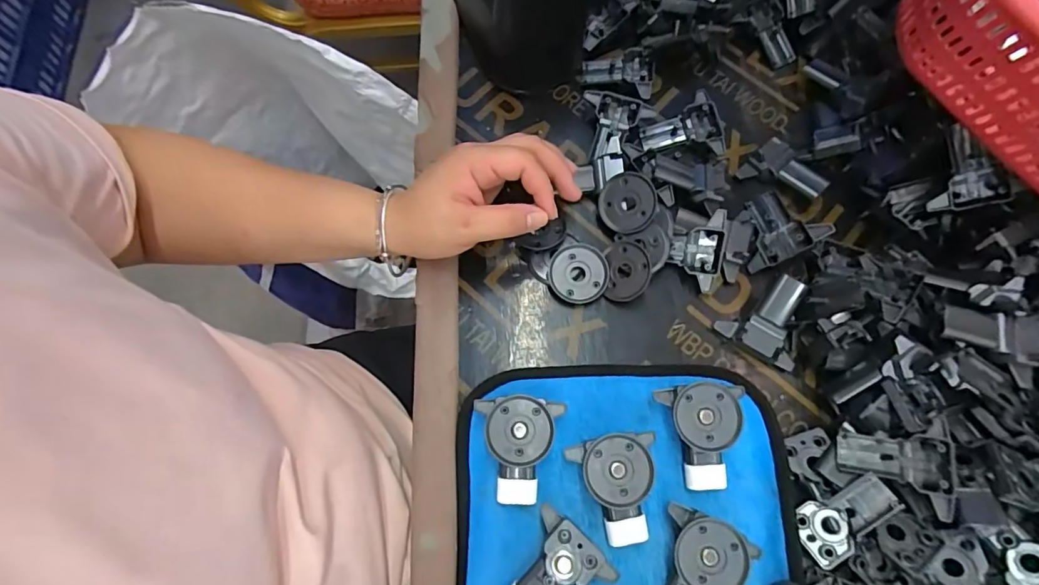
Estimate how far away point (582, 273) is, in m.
0.360
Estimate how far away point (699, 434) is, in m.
0.307
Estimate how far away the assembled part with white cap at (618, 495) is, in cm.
31.3
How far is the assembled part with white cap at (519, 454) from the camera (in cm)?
31.9
